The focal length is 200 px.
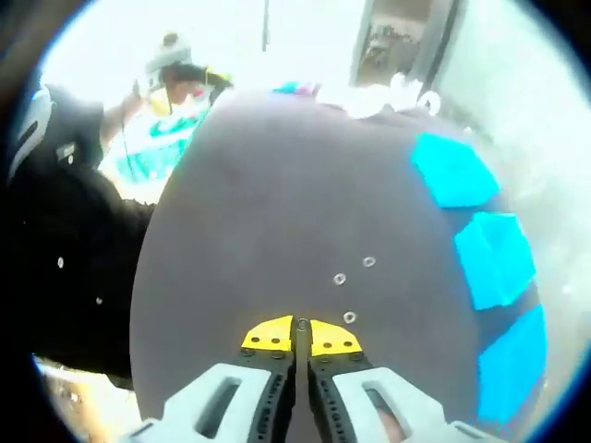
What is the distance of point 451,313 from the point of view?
0.16 metres

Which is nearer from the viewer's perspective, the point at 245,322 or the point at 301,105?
the point at 245,322

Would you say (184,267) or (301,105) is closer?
(184,267)

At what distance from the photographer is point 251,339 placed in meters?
0.08

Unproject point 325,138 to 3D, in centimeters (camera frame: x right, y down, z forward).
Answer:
(3.1, -14.2, 28.9)

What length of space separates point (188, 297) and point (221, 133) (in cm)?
26.2

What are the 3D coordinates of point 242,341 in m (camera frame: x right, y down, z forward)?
(-0.054, 0.097, 0.139)

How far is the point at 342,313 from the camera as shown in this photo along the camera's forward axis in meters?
0.16

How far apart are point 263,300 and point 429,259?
189 millimetres

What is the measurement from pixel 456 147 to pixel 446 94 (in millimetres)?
398

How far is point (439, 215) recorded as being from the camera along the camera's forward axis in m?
0.23

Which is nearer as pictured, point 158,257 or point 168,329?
point 168,329

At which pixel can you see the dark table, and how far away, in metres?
(278, 203), 0.215 metres

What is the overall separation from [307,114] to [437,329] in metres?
0.39

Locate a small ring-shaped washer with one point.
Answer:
(302,323)

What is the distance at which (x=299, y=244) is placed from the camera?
0.19 m

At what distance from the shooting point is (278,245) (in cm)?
19.0

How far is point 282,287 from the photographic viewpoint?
169 millimetres

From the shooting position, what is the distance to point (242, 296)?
16.0 centimetres
